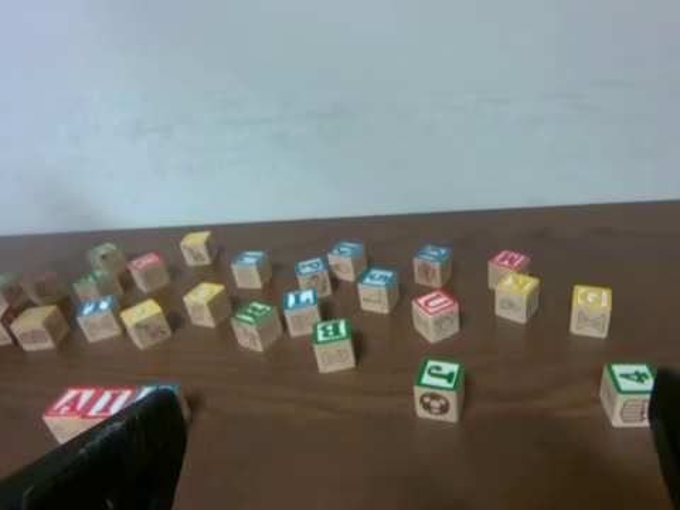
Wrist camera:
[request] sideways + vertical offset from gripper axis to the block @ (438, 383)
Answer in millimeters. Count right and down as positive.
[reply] [23, 142]
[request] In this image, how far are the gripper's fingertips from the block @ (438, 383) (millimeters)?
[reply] 229
